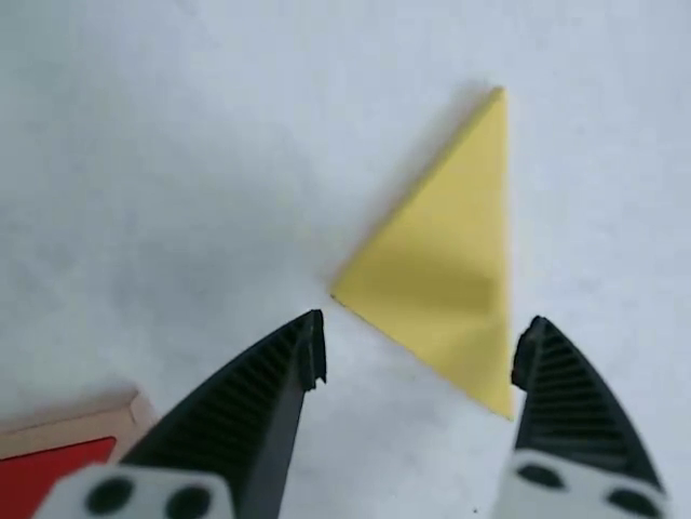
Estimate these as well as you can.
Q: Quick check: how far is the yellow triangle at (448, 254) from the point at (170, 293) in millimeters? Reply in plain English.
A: The distance is about 84 millimetres.
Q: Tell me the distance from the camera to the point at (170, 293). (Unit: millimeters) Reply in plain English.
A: Depth: 148 millimetres.
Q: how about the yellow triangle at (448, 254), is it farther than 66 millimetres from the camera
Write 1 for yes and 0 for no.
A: 1
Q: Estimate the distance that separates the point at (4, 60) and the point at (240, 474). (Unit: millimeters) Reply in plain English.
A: I get 121 millimetres.
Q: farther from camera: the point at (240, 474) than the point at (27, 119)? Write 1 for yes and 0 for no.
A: 0
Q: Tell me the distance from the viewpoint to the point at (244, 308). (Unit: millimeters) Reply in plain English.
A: 149 millimetres or so.
